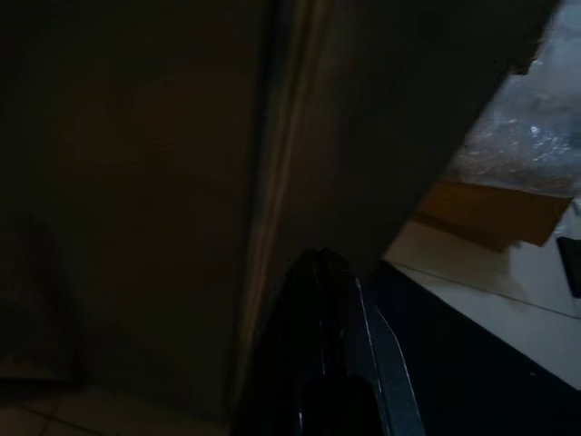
the depth at the spot at <534, 343>?

Estimated at 93.5 cm.

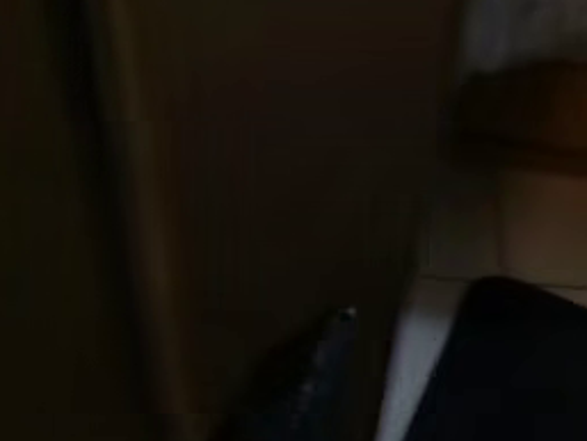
the depth at the spot at <542, 275>?

Estimated at 101.3 cm.

